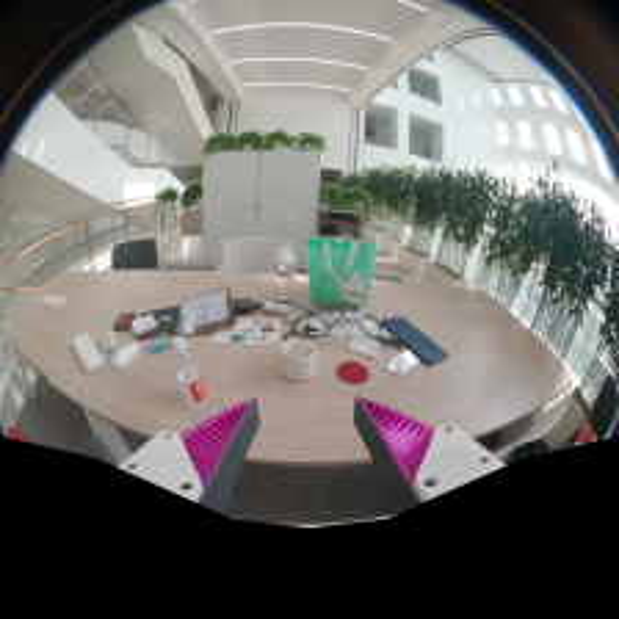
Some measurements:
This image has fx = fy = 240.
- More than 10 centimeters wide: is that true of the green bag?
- Yes
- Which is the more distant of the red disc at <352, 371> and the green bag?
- The green bag
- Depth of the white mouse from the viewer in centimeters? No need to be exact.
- 54 centimeters
